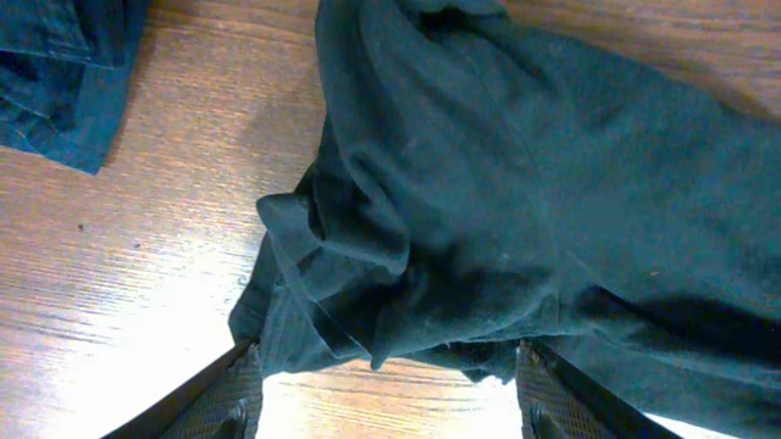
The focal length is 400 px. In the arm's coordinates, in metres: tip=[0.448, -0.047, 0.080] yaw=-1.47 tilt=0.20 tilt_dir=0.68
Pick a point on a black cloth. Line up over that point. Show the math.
Black cloth: pixel (535, 199)
Going straight down, the gripper lands at: (409, 249)
Gap right in the picture ~ 0.050 m
Gap up in the picture ~ 0.022 m
Picture right, in the arm's axes = (cos(yaw), sin(yaw)) = (cos(-1.47), sin(-1.47)) = (0.101, -0.995)
Picture up, in the arm's axes = (-sin(yaw), cos(yaw)) = (0.995, 0.101)
Move = gap right * picture right + gap up * picture up = 0.050 * (0.101, -0.995) + 0.022 * (0.995, 0.101) = (0.027, -0.048) m
New position = tip + move = (0.448, -0.047) + (0.027, -0.048) = (0.475, -0.095) m
Distance to move = sqrt(0.027**2 + (-0.048)**2) = 0.055 m
Lined up before moving (within 0.02 m)? 0.055 >= 0.02, so no
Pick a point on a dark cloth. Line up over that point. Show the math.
Dark cloth: pixel (68, 38)
Going straight down, the gripper lands at: (409, 249)
Gap right in the picture ~ -0.112 m
Gap up in the picture ~ 0.079 m
Picture right, in the arm's axes = (cos(yaw), sin(yaw)) = (cos(-1.47), sin(-1.47)) = (0.101, -0.995)
Picture up, in the arm's axes = (-sin(yaw), cos(yaw)) = (0.995, 0.101)
Move = gap right * picture right + gap up * picture up = -0.112 * (0.101, -0.995) + 0.079 * (0.995, 0.101) = (0.067, 0.119) m
New position = tip + move = (0.448, -0.047) + (0.067, 0.119) = (0.515, 0.072) m
Distance to move = sqrt(0.067**2 + 0.119**2) = 0.137 m
Lined up before moving (within 0.02 m)? 0.137 >= 0.02, so no
